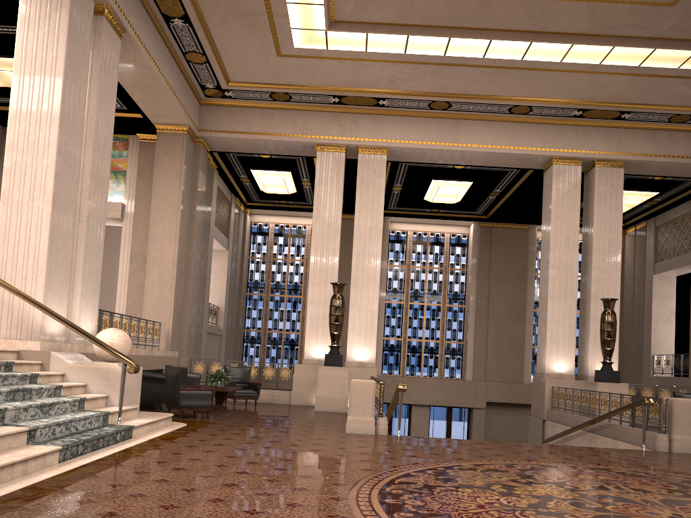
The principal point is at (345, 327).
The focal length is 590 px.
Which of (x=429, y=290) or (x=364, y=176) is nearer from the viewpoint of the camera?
(x=364, y=176)

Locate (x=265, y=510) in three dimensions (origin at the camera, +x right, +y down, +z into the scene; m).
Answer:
(-0.55, 1.25, 4.06)

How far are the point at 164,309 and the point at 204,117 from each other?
484 cm

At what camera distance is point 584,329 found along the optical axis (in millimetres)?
14590

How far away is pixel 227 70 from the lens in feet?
42.9

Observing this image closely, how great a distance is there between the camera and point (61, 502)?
3.96m

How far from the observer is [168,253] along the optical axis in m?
13.7

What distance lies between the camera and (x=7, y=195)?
796 centimetres

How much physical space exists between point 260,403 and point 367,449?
23.0 feet

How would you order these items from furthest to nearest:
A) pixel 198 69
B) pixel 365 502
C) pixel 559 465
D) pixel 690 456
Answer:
1. pixel 198 69
2. pixel 690 456
3. pixel 559 465
4. pixel 365 502

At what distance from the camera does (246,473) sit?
5.35m

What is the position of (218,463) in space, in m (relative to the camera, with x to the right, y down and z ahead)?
(-1.23, 1.32, 5.77)

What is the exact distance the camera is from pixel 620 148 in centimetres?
1436

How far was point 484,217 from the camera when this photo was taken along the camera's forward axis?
21.0 meters

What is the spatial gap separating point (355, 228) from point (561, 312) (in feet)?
17.6

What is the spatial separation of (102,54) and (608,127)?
37.4 feet

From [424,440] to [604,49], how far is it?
8.39 metres

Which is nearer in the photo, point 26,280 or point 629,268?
point 26,280

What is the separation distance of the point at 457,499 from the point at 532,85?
11000 millimetres

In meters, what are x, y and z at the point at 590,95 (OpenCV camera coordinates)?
(5.46, -5.16, 13.24)

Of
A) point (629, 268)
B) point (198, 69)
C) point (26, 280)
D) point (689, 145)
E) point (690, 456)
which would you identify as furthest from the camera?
point (629, 268)

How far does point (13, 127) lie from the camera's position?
26.3 ft

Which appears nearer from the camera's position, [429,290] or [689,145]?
[689,145]
